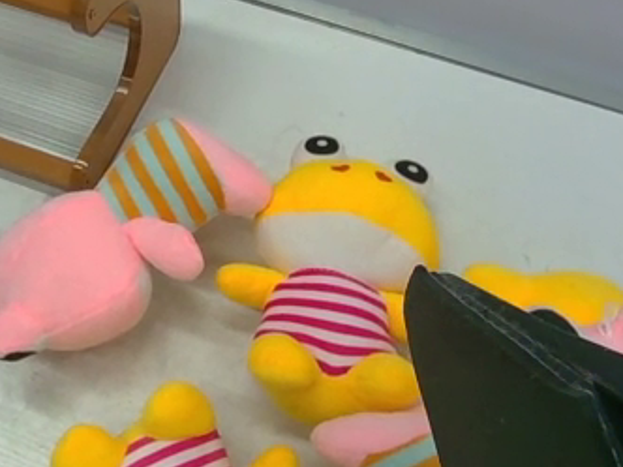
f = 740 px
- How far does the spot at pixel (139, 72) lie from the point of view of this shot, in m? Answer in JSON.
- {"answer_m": 0.552}
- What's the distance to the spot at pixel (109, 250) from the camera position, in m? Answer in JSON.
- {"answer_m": 0.433}
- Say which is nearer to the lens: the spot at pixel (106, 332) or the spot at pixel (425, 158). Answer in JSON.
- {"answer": "spot at pixel (106, 332)"}
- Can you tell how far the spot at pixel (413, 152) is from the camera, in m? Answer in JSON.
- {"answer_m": 0.603}
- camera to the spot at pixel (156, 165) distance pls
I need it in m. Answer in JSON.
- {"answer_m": 0.451}
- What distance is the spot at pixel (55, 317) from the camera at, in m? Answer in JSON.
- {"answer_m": 0.416}
